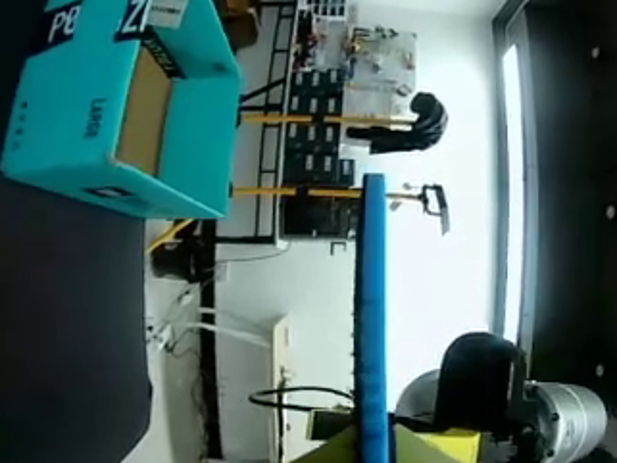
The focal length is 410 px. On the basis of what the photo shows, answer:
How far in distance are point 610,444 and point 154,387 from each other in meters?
3.098

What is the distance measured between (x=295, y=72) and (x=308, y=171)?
0.793 meters

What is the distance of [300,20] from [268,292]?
222.7cm

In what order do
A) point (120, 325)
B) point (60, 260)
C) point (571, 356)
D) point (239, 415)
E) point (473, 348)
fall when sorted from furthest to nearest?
point (239, 415) → point (571, 356) → point (120, 325) → point (60, 260) → point (473, 348)

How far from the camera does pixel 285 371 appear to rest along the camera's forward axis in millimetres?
2926

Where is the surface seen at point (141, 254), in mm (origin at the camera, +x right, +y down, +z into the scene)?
(-304, 34, 688)

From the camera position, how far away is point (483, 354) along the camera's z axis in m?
0.273

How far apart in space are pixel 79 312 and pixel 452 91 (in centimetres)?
354.2

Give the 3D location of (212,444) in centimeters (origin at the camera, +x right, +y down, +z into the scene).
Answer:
(-93.4, 186.0, 320.3)

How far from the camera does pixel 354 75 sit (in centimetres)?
328.6

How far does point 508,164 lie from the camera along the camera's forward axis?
3024mm

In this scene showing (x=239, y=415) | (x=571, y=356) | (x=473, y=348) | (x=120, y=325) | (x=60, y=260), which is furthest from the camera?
(x=239, y=415)

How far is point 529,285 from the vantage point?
2.752m

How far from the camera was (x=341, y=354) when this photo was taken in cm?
314.6

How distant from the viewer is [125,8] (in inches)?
12.91

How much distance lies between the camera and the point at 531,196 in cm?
280.4

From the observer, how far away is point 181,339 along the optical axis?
112.02 inches

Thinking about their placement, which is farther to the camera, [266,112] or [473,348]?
[266,112]

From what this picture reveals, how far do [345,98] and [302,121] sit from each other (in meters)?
0.468

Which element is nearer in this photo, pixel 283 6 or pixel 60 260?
pixel 60 260

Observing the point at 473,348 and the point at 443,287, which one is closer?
the point at 473,348

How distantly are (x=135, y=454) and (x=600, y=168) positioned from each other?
4.032 metres

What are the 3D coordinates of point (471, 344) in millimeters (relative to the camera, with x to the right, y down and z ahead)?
(124, 86, 283)
